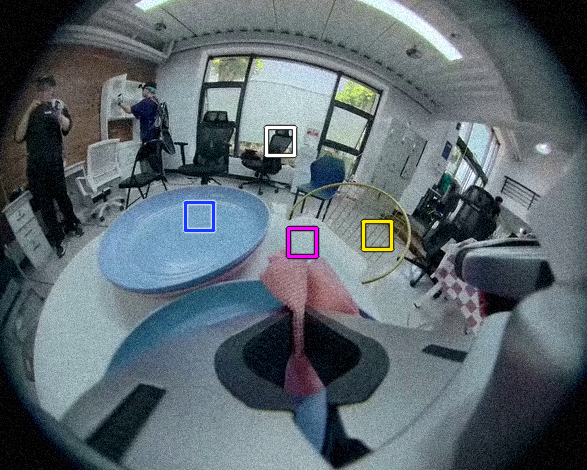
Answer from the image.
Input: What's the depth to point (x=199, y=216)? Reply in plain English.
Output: The camera is 0.22m from point (x=199, y=216).
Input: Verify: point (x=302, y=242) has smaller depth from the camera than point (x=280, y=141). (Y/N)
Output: Y.
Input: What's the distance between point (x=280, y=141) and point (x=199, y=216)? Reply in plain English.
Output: I'd say 2.37m.
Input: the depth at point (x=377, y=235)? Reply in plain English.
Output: Roughly 1.92m.
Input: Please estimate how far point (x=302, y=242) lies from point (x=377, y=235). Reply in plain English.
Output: My estimate is 2.07m.
